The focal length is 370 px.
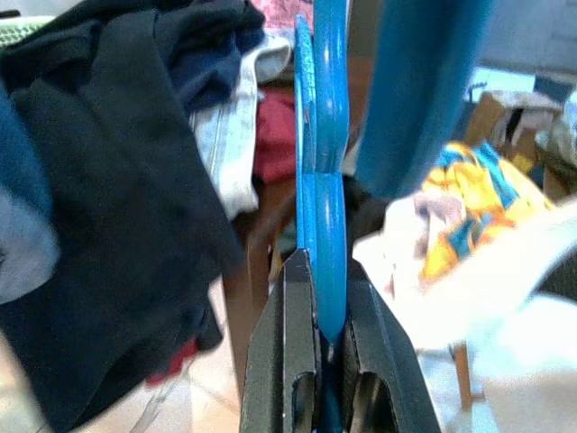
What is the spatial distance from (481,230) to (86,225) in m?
0.370

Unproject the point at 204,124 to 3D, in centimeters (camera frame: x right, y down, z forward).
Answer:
(-8.3, -8.6, 36.0)

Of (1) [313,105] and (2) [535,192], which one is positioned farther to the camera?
(2) [535,192]

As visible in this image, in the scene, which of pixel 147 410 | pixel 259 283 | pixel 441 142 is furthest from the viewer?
pixel 147 410

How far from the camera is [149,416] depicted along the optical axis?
2.803 ft

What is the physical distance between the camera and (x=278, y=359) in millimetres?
67

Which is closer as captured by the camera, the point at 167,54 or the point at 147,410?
the point at 167,54

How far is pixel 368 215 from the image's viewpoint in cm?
47.2

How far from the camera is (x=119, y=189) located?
26.7cm

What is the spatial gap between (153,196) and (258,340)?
0.737 ft

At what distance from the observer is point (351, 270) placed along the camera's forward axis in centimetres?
8.9

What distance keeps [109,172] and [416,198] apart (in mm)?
340

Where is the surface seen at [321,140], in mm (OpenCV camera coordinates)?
(7, -16, 80)

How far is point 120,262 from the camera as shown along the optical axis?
26.8 cm

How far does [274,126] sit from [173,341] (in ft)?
0.782

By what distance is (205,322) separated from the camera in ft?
1.223

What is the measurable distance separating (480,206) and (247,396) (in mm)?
428

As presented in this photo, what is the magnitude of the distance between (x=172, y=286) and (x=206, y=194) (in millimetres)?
78

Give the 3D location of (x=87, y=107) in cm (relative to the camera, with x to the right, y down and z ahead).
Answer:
(-16.1, -8.4, 29.1)

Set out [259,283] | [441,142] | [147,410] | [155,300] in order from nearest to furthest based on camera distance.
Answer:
[441,142], [155,300], [259,283], [147,410]

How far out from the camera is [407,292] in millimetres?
406

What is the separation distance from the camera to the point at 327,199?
0.261ft

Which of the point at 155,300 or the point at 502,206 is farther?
the point at 502,206
